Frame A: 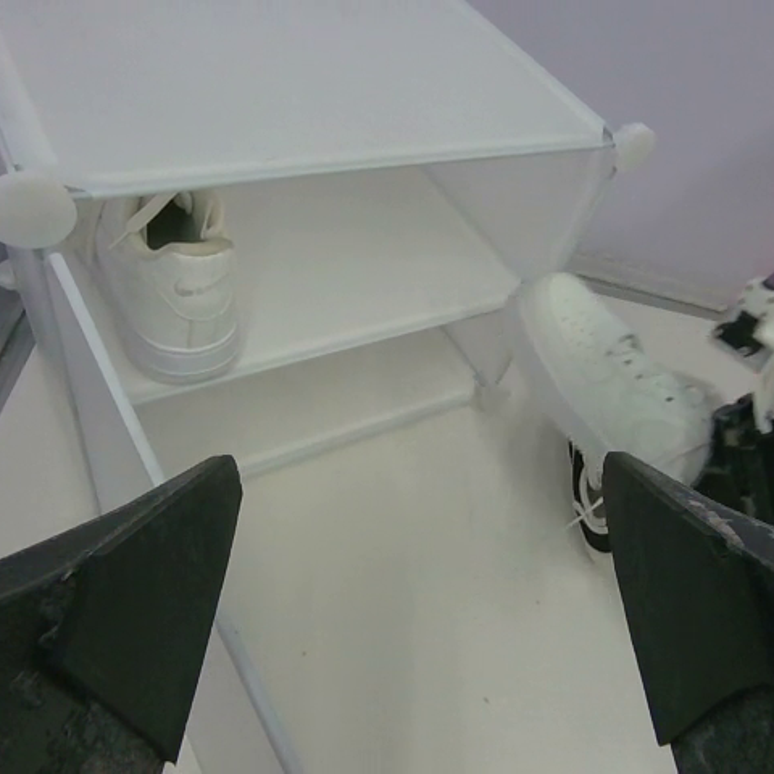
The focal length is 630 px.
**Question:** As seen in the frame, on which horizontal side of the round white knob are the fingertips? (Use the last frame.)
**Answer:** right

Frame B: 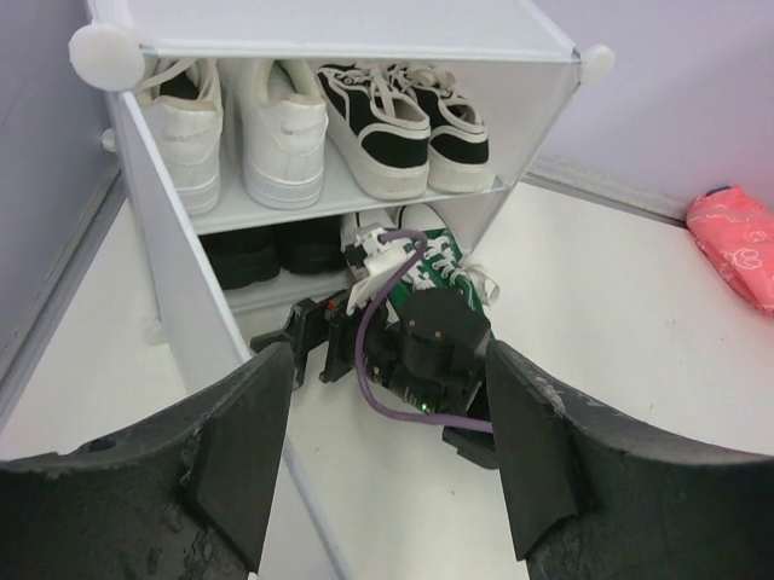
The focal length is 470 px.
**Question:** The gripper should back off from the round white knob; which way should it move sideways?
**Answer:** right

